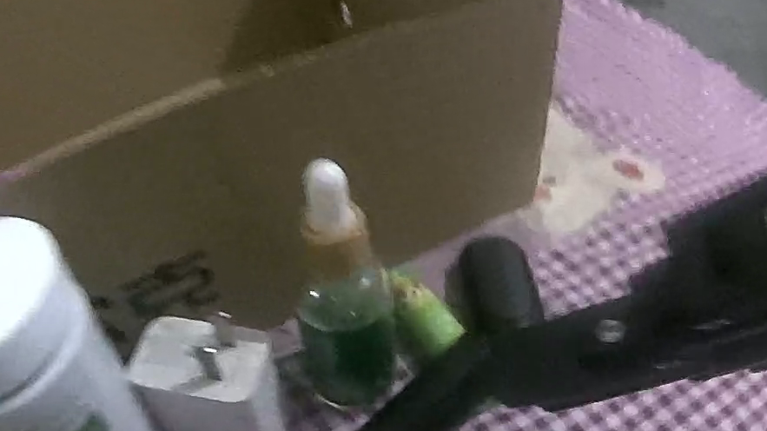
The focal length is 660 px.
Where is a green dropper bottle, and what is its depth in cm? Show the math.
Position in the image: (347, 302)
Endpoints: (308, 284), (388, 281)
Span in the image = √((388 − 308)² + (284 − 281)²) = 80 px
True span ≈ 2.5 cm
Distance = focal length × true span ÷ span in the image = 660 × 2.5 ÷ 80 = 20.6 cm
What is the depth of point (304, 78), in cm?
18.3
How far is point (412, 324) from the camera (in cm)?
23.9
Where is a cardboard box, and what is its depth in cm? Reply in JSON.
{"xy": [155, 87], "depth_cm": 35.9}
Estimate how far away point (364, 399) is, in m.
0.222
